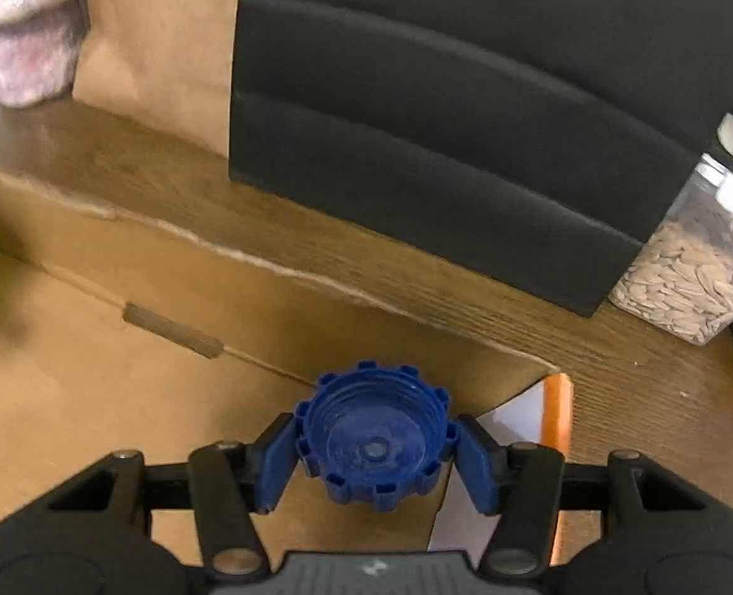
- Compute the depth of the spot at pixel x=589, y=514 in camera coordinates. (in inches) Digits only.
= 7.3
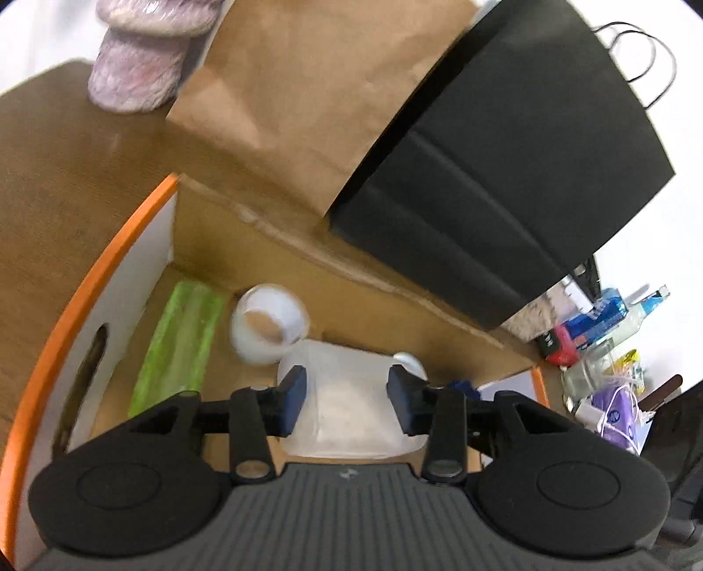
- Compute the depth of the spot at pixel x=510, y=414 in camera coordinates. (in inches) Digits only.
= 3.1
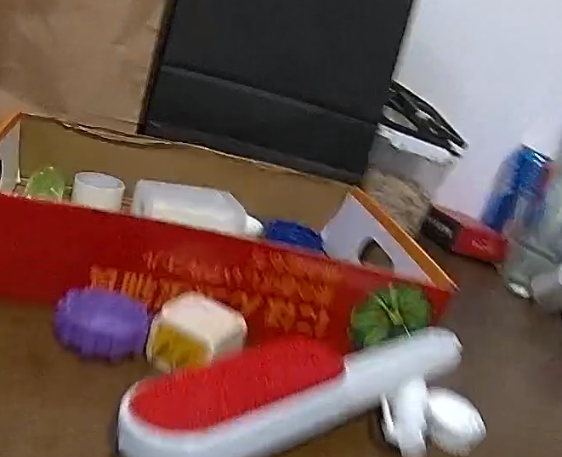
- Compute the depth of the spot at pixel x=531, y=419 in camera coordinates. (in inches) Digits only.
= 17.3
